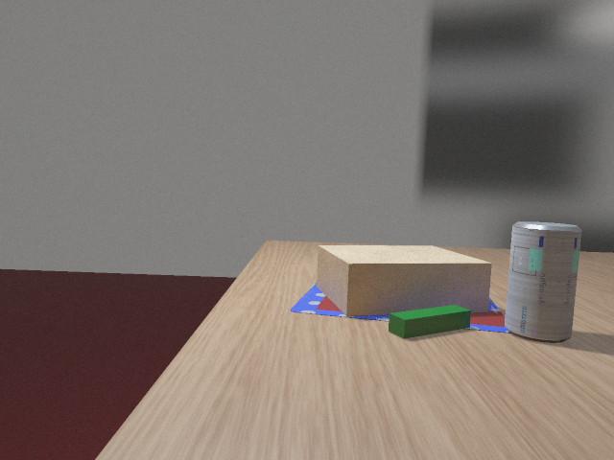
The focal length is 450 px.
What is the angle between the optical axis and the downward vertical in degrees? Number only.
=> 84
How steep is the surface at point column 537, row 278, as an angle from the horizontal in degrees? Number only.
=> 90
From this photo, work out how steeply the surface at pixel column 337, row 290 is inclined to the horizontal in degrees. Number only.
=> 90
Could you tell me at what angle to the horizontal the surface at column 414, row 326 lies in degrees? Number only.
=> 90
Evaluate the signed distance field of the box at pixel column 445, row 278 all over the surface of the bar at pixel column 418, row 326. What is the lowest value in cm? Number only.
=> 3.0
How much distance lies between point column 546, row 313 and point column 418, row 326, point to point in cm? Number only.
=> 13.0
